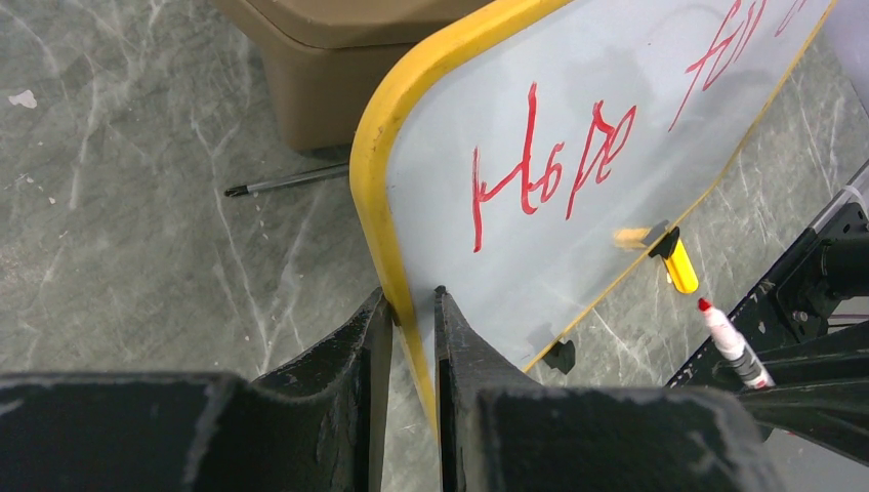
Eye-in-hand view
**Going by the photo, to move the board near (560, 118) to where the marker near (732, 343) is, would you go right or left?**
right

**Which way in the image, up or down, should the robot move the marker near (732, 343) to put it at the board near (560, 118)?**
up

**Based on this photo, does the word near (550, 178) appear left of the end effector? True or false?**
false

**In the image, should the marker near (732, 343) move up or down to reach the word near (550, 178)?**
up

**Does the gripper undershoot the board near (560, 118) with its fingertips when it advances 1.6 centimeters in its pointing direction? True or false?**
true

